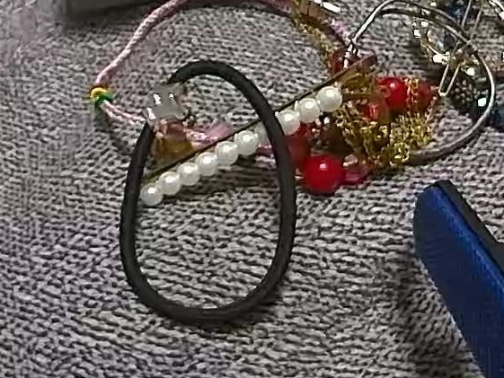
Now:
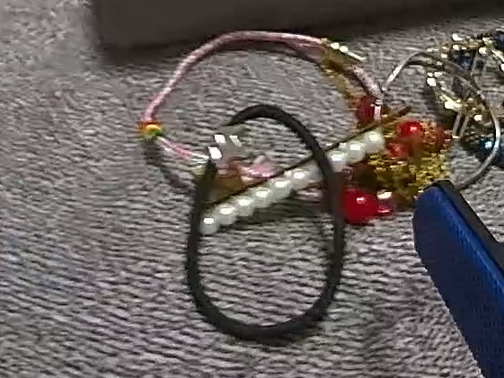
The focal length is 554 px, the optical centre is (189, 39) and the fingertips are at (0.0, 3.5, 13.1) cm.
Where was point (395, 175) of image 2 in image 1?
[366, 138]
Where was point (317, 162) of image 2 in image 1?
[264, 122]
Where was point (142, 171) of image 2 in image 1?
[91, 139]
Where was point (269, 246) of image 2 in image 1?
[217, 219]
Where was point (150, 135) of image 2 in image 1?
[95, 98]
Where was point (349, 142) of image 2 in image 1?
[303, 99]
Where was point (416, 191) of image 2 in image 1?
[392, 157]
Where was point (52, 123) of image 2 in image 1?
[9, 92]
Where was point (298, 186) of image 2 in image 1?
[247, 150]
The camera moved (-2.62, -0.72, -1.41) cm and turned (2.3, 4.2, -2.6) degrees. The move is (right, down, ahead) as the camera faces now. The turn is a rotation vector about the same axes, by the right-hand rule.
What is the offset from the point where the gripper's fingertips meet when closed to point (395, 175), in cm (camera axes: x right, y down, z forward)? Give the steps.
In image 1: (366, 138)
Lens distortion: too large to triangulate
Depth ≈ 14.9 cm
Right of the camera ≈ 6.0 cm
Down from the camera ≈ 3.9 cm
Offset = (right, down, depth) - fingertips = (6.0, 3.9, 14.9) - (0.0, 3.5, 13.1) = (6.0, 0.4, 1.8) cm
Would closing now pinch that exact spot? no
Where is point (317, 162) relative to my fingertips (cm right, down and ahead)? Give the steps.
In image 1: (264, 122)
Lens distortion: small
With the camera's turn undone = (264, 122) rotated by (-2.3, -4.2, 2.6) degrees = (219, 147)
Disparity in x = 219 - 317 = -98 px
Pixels from centre = 219 - 189 = 30 px
Depth = (focal length × move right - pixels from centre × move ahead) / disparity = (554 × (-2.62) - 30 × (-1.41)) / (-98) = (-1451.48 - (-42.3)) / (-98) = -1409.18 / (-98) = 14.4 cm
Right of the camera ≈ 3.5 cm
Down from the camera ≈ 3.3 cm
Offset = (right, down, depth) - fingertips = (3.5, 3.3, 14.4) - (0.0, 3.5, 13.1) = (3.5, -0.2, 1.3) cm
Would closing now pinch that exact spot? maybe
